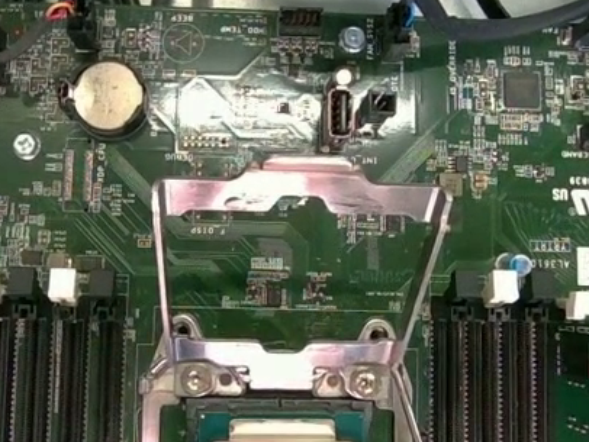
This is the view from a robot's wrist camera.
**Question:** please estimate depth for the spot at (334, 23)
[inches]
**Answer:** 7.0 inches

**Question:** Which has the larger distance to the camera, the spot at (512, 94) or the spot at (576, 358)?
**Answer:** the spot at (512, 94)

**Question:** i need the depth for the spot at (517, 400)
[inches]
**Answer:** 6.4 inches

**Question:** Estimate depth: the spot at (115, 113). [inches]
**Answer:** 6.3 inches

